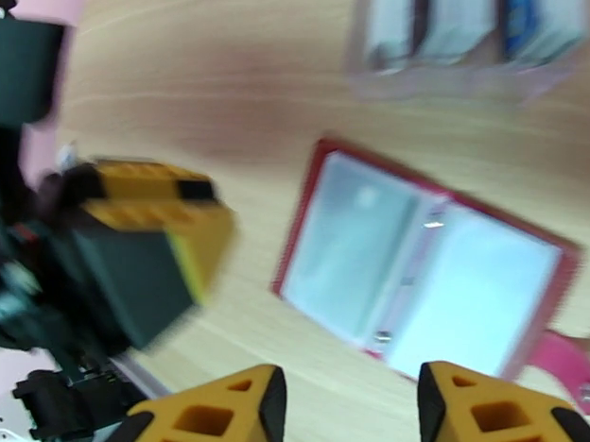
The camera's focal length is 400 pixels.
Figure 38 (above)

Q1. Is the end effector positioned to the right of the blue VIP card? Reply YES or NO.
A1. NO

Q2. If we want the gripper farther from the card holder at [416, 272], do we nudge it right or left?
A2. left

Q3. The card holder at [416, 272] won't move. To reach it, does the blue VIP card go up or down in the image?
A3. down

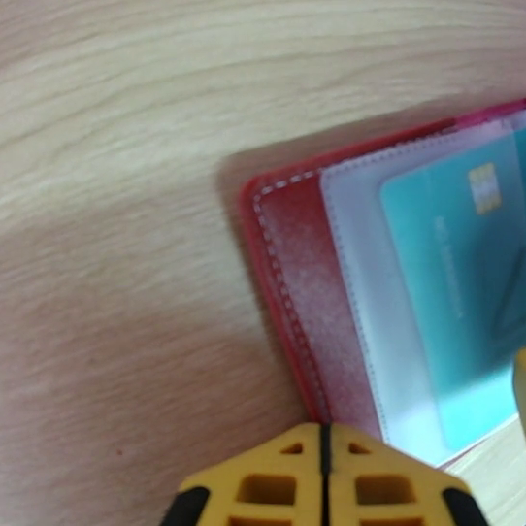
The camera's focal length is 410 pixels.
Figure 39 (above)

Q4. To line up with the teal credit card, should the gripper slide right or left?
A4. right

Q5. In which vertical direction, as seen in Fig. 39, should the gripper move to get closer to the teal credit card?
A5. up

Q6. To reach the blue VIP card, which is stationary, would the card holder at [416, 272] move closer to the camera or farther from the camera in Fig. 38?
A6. closer

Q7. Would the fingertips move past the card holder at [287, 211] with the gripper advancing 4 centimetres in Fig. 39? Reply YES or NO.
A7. YES

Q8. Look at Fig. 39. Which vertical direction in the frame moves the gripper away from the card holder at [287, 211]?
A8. down

